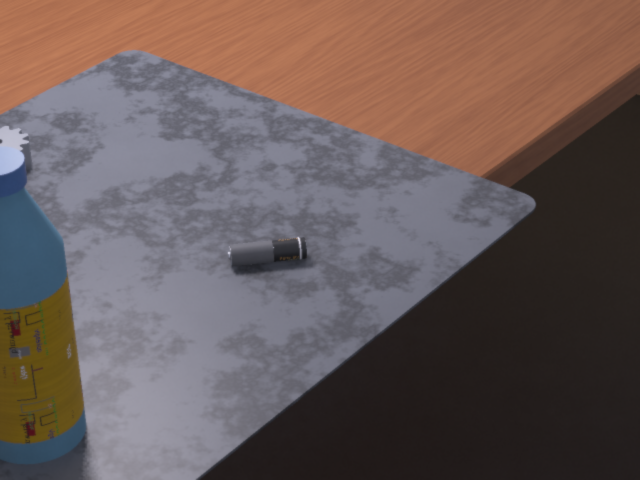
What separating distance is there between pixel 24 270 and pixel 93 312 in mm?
188

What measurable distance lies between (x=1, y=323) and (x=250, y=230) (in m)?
0.28

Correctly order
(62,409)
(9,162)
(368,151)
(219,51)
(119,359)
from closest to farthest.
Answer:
(9,162) < (62,409) < (119,359) < (368,151) < (219,51)

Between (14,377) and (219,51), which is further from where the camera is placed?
(219,51)

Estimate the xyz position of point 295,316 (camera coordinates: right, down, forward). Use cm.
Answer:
(-1.5, 4.8, 100.1)

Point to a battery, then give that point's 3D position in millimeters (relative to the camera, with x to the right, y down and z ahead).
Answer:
(267, 251), at (-34, 8, 1042)

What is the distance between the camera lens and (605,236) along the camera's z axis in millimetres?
2175

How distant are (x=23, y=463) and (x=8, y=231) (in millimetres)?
147

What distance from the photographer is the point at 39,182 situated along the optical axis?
114.1 cm

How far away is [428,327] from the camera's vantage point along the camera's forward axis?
6.590 ft

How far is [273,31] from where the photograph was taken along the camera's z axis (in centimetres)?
134.2

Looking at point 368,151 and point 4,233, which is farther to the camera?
point 368,151

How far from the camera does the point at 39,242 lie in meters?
0.83

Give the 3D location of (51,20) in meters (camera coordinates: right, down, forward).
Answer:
(-0.230, -0.188, 1.367)

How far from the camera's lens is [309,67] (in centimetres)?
128.7

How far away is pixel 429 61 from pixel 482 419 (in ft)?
2.21

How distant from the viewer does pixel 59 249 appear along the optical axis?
33.08 inches

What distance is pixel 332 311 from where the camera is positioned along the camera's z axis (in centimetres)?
100.5
